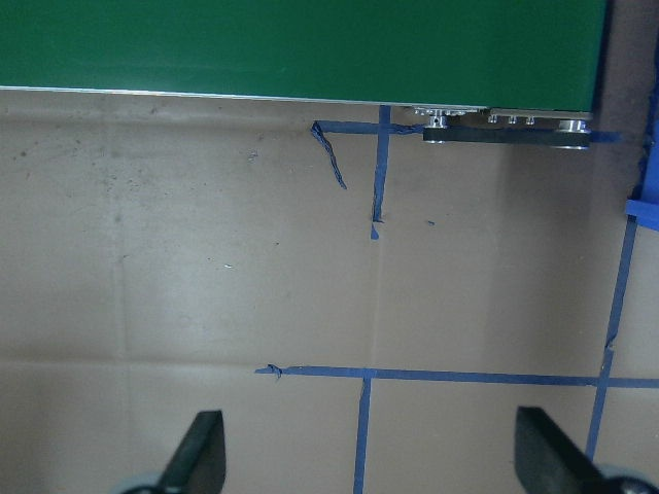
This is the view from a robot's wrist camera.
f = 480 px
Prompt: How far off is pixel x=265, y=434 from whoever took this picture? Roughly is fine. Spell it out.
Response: Fifty centimetres.

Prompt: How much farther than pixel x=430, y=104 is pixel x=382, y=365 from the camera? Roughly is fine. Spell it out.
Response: Twelve centimetres.

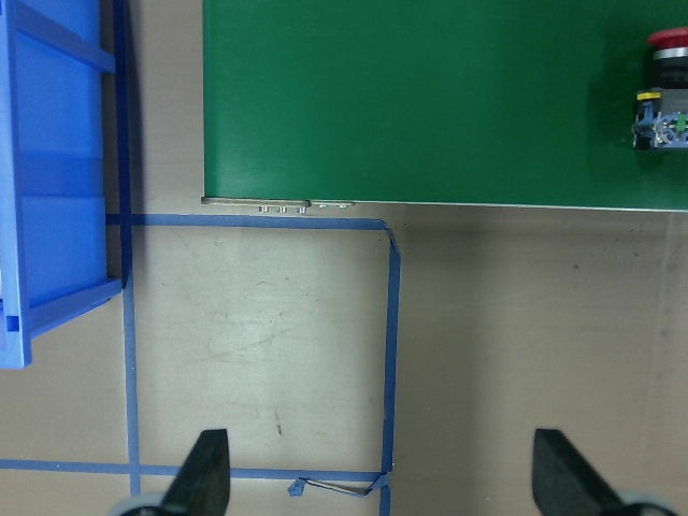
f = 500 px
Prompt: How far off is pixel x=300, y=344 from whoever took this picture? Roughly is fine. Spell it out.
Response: Forty-six centimetres.

